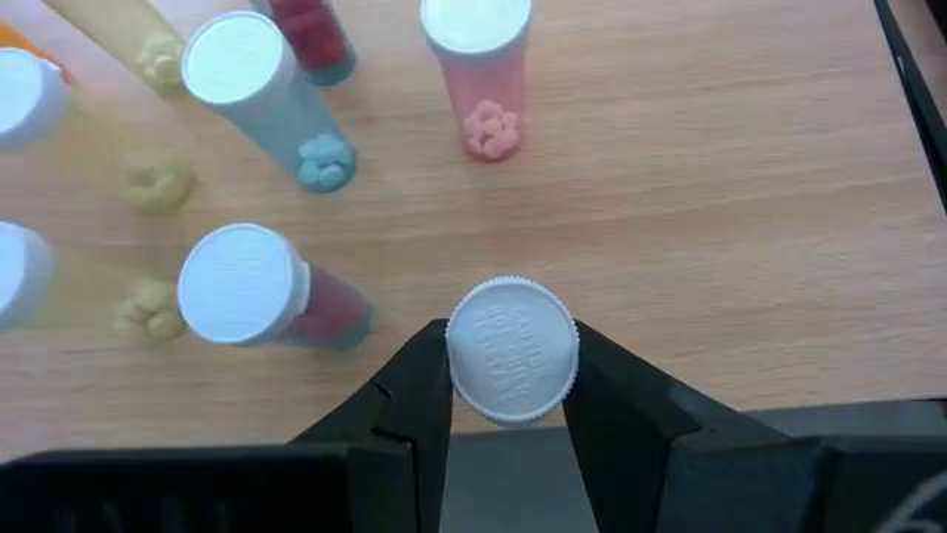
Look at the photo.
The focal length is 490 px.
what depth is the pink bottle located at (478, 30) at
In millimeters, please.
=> The pink bottle located at (478, 30) sits about 111 mm away.
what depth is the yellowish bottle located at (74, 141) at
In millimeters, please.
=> The yellowish bottle located at (74, 141) sits about 134 mm away.
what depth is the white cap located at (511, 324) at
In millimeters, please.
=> The white cap located at (511, 324) sits about 95 mm away.
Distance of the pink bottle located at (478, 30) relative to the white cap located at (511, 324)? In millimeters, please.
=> The distance is about 68 mm.
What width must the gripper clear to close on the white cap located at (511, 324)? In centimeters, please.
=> Looks like 2.7 cm.
